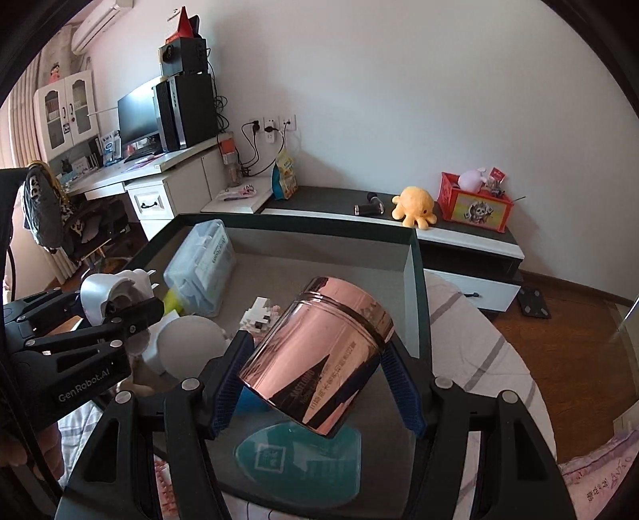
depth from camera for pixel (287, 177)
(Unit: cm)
It's 111.0 centimeters away.
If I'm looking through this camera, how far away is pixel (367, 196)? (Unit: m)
It's 1.133 meters away.
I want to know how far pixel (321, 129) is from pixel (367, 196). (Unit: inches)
Just about 15.8 inches.
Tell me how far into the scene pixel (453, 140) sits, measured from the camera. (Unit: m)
The camera is 0.894 meters from pixel (453, 140).
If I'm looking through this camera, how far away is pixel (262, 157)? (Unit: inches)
The depth is 46.5 inches.
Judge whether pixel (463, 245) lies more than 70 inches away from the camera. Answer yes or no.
No
